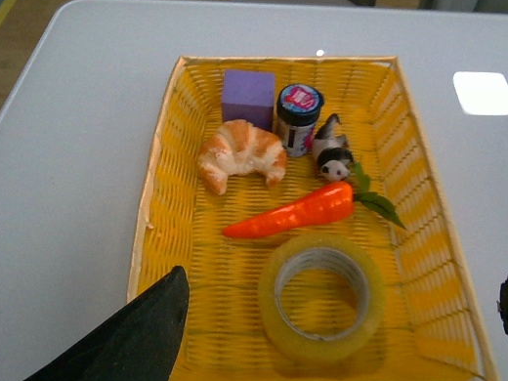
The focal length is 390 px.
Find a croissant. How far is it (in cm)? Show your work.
Pixel: (242, 154)
Opposite edges: (197, 163), (282, 145)
Size in pixels = sqrt((282 - 197)^2 + (163 - 145)^2) = 87 px
True size ≈ 9.3 cm
Depth = focal length * true size / size in pixels = 390 * 9.3 / 87 = 41.7 cm
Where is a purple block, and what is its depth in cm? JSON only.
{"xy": [248, 99], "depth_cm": 42.8}
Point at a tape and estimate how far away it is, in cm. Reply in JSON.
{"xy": [321, 297], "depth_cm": 38.2}
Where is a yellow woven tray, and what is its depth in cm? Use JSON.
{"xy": [165, 207], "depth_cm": 37.3}
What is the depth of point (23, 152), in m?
0.471
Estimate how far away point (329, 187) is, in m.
0.407
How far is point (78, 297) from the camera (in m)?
0.374
